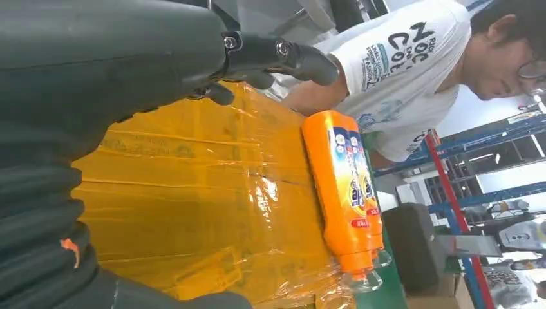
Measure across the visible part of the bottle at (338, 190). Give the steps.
Physical span ≈ 28.1 cm
Edge pixels: (322, 112), (357, 281)
Span in pixels = sqrt((357 - 322)^2 + (281 - 112)^2) = 173 px
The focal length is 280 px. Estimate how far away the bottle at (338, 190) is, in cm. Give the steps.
Depth = focal length * physical span / span in pixels = 280 * 28.1 / 173 = 45.5 cm
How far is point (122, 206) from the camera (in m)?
0.212
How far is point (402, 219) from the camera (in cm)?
76.7
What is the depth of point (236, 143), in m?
0.350
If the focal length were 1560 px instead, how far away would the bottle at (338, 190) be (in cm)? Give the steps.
Depth = focal length * physical span / span in pixels = 1560 * 28.1 / 173 = 253.4 cm
